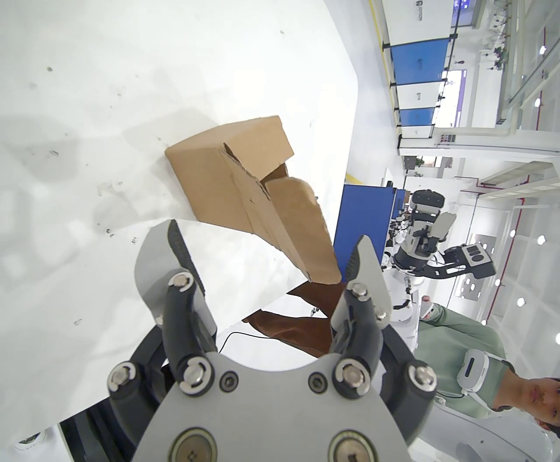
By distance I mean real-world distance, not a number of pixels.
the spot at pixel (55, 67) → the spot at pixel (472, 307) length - 7.442 m
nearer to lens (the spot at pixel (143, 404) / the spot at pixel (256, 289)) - The spot at pixel (143, 404)
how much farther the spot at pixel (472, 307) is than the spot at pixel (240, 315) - 4.669 m
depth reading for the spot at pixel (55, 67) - 0.117 m
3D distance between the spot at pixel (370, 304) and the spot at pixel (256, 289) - 0.301 m
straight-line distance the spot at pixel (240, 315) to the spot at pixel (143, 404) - 0.296 m
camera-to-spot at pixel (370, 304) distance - 0.086 m
